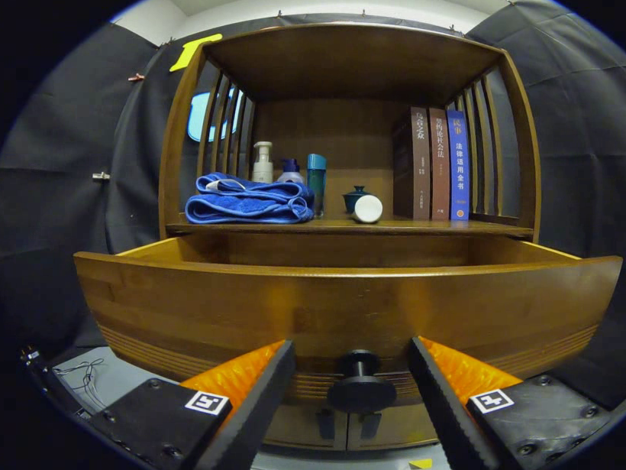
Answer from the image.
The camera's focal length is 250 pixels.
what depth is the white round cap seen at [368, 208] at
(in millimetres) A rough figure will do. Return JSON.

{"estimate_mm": 327}

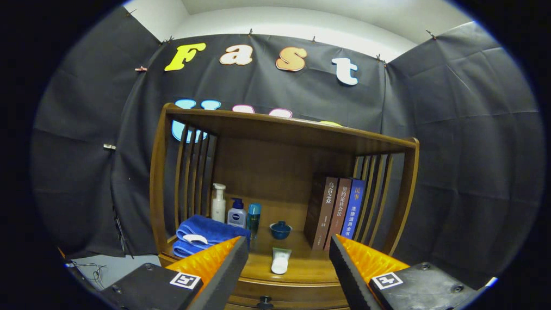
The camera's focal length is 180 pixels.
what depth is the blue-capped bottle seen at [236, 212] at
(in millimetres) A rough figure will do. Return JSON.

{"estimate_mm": 544}

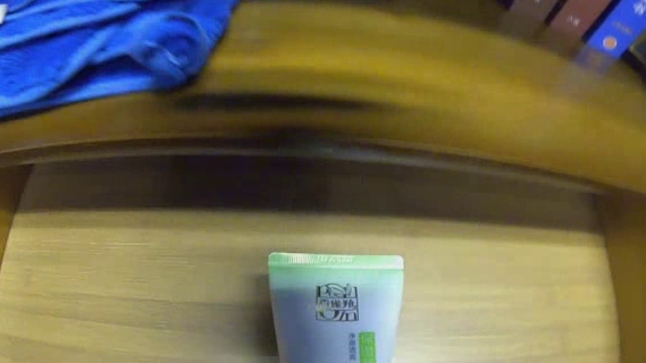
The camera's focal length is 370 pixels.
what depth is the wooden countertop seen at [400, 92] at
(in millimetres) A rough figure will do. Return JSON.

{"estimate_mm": 149}

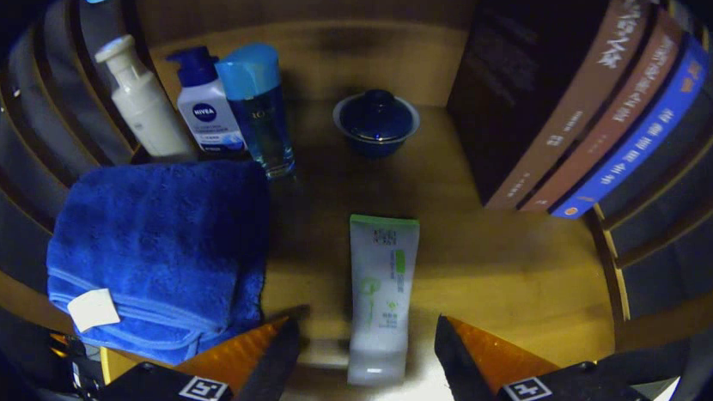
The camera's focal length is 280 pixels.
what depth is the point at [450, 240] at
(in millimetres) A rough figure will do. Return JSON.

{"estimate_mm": 224}

